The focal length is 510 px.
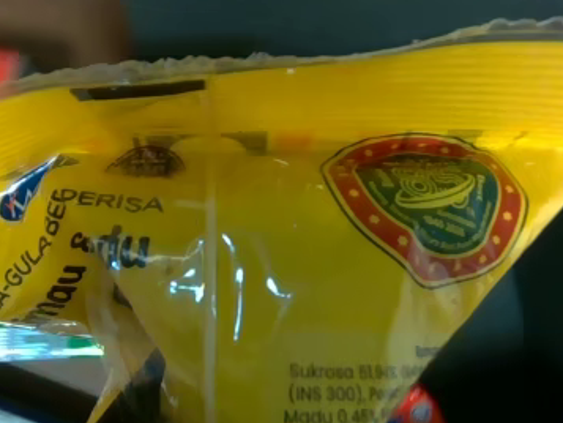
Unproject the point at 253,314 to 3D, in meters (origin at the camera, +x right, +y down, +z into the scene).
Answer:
(-0.004, 0.014, 0.069)

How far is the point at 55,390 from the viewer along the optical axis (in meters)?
0.216

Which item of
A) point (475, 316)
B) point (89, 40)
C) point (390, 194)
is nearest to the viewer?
point (390, 194)

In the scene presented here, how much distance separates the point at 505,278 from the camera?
29.3cm

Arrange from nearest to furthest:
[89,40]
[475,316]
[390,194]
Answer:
[390,194] < [89,40] < [475,316]

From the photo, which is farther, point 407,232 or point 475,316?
point 475,316

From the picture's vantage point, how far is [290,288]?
2.80 inches

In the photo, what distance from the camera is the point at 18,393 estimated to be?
0.211 metres

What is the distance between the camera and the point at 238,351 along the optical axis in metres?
0.067

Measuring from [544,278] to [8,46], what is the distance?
28.7cm

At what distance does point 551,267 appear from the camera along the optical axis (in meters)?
0.266

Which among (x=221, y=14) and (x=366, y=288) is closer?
(x=366, y=288)

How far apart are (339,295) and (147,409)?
3.1 centimetres

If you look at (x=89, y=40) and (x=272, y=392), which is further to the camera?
(x=89, y=40)

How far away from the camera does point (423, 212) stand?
0.085 meters

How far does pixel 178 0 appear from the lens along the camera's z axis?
0.257m

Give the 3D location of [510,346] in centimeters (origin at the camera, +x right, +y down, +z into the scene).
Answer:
(12.0, 7.1, 28.9)

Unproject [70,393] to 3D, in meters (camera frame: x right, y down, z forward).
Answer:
(-0.093, 0.080, 0.218)

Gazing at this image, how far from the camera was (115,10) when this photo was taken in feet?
0.814

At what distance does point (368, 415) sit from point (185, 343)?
2.4cm

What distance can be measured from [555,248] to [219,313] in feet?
0.783

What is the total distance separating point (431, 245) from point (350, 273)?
0.015 meters

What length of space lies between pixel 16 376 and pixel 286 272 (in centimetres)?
19.1
